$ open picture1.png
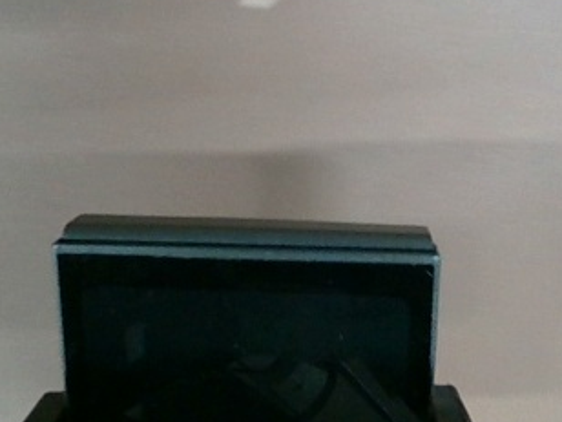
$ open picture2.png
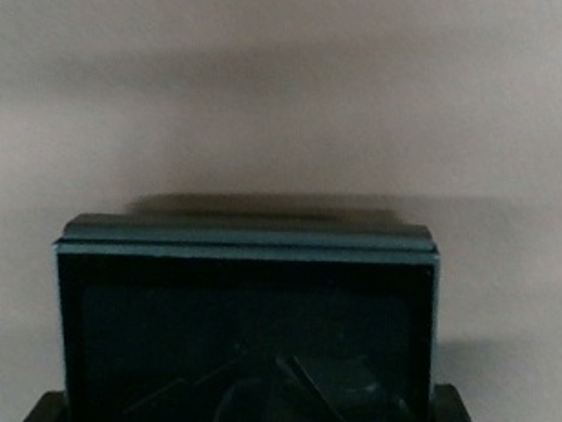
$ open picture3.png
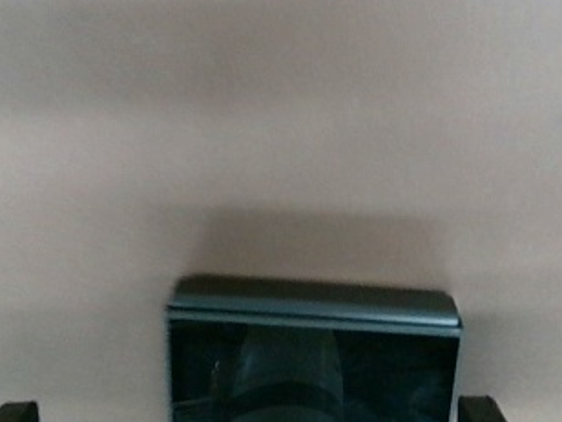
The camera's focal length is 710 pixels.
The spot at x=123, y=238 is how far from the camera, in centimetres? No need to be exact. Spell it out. eighteen centimetres
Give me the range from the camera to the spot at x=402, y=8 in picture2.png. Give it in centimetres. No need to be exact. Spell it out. thirteen centimetres
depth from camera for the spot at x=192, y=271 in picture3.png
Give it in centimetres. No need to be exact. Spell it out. nineteen centimetres
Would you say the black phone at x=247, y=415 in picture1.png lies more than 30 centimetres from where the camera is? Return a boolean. false
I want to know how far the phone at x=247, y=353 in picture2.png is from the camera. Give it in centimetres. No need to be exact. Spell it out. fourteen centimetres
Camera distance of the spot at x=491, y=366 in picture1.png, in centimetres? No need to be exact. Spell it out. twenty-two centimetres
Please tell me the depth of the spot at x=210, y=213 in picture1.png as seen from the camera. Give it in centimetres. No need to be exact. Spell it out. twenty centimetres
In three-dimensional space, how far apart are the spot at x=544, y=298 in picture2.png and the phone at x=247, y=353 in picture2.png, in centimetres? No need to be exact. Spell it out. seven centimetres
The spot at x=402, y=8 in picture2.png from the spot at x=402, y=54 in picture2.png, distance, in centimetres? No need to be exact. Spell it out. one centimetre
